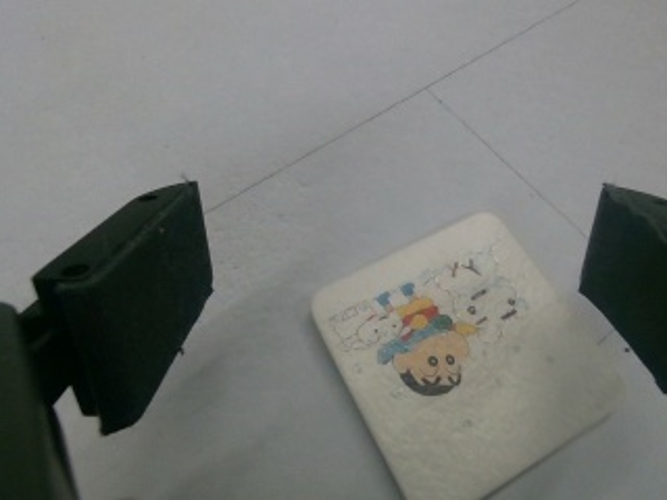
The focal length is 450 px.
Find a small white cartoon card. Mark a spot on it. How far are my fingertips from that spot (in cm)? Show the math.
Where the fingertips would meet: at (387, 230), depth ≈ 10.8 cm
Small white cartoon card: at (482, 380), depth ≈ 10.7 cm
Ahead = object depth - fingertip depth = 10.7 - 10.8 = -0.1 cm
Right of the fingertips ≈ 2.3 cm
Down from the fingertips ≈ 3.5 cm
Straight-line distance = sqrt(ahead^2 + right^2 + down^2) = sqrt((-0.1)^2 + 2.3^2 + 3.5^2) = 4.2 cm
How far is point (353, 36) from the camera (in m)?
0.164
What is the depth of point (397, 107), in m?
0.150
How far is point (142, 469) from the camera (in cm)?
10.2
